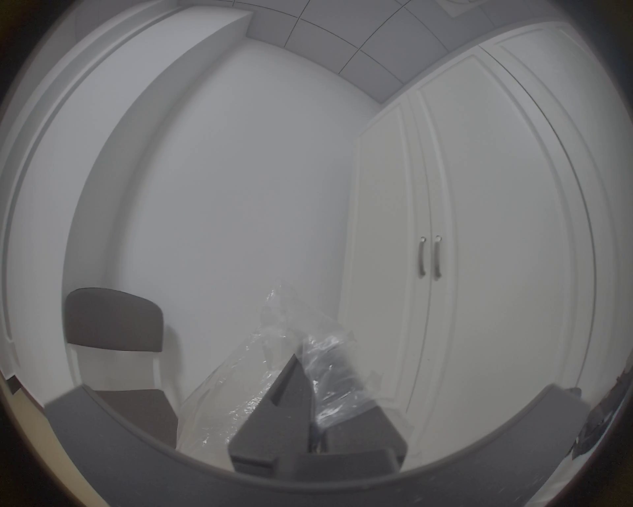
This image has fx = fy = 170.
What is the distance between the camera and the spot at pixel (452, 249), in inches? Just the number. -> 14.1
From where this photo was taken, how far away is the spot at pixel (386, 276), in inches? Just the number. -> 20.4
What distance separates the spot at pixel (279, 248) from the camera, in inches? Just the number. -> 33.8
is the spot at pixel (462, 310) more distant from the lens than the spot at pixel (294, 145) -> no
